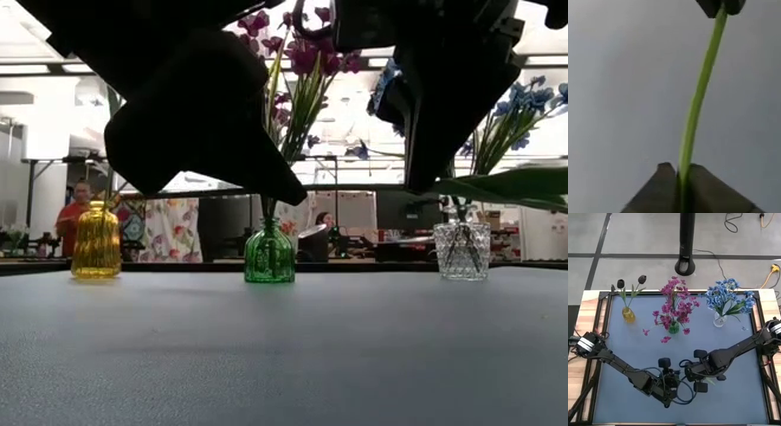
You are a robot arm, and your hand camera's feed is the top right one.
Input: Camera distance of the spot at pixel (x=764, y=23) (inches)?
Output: 8 in
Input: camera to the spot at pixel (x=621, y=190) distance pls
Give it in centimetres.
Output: 19 cm
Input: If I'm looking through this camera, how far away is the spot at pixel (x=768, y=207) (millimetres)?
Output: 156 mm
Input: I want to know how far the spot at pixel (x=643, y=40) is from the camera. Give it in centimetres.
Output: 25 cm
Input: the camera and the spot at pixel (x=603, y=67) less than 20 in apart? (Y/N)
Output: Y
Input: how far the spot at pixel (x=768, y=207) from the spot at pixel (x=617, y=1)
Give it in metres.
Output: 0.21 m
